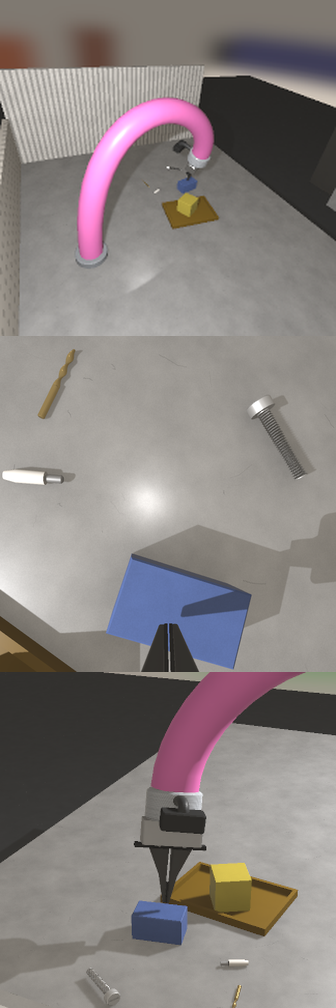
Query: Could you tell me how far apart the block at [182, 604] and the bolt at [275, 433] really are (inches)?
Result: Taking depth into account, the block at [182, 604] and the bolt at [275, 433] are 5 inches apart.
Query: 2.1 inches — is the block at [182, 604] closer than that to the camera?
Result: No
Query: Estimate the camera's range to the plug at [31, 477]. I need it in inches.
Result: The depth of the plug at [31, 477] is 6 inches.
Query: what depth is point [258, 500] at
I need it in inches.
Result: From the viewpoint of this photo, point [258, 500] is 8 inches away.
Query: How far back from the lens is the bolt at [275, 433] (inches)?
Result: From the lens, the bolt at [275, 433] is about 7 inches away.
